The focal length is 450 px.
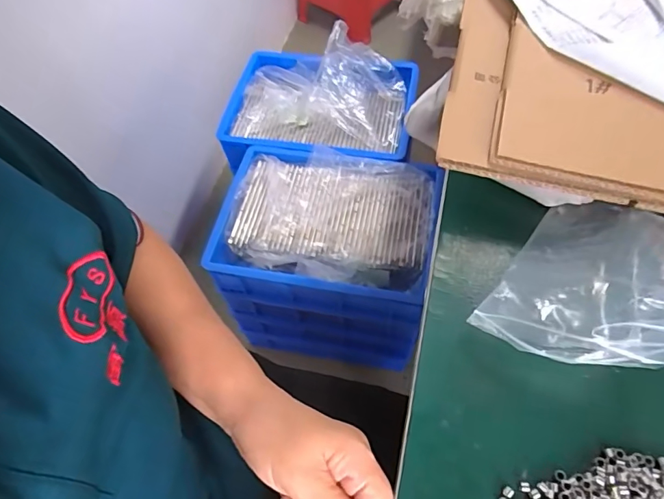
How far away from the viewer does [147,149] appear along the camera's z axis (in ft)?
4.800

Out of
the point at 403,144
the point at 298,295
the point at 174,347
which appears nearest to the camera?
the point at 174,347

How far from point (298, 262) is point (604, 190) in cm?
53.7

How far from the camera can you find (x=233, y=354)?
1.098 ft

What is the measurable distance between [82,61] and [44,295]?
1446 mm

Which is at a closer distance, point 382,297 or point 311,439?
point 311,439

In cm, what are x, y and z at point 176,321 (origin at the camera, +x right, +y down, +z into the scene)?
(-11.7, 5.4, 34.1)

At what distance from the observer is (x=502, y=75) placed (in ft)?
1.497

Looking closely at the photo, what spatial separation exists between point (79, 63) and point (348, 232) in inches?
42.03

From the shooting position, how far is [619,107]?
420mm

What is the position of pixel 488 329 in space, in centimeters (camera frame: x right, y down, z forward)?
(12.5, 6.4, 36.3)

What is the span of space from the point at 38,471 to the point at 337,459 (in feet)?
0.534

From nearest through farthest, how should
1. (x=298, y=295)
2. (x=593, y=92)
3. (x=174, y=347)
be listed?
(x=174, y=347) < (x=593, y=92) < (x=298, y=295)

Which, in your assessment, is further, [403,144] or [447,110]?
[403,144]

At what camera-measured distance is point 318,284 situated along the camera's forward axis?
2.591ft

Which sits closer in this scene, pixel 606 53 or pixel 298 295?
pixel 606 53

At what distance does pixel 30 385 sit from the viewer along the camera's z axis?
0.185 m

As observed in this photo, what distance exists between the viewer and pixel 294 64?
3.668 ft

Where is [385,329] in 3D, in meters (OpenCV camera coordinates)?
(0.108, 0.161, 0.917)

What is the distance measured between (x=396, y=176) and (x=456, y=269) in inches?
20.40

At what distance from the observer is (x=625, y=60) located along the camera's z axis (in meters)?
0.438

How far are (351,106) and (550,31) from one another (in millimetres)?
517

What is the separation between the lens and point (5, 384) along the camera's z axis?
17.6 cm
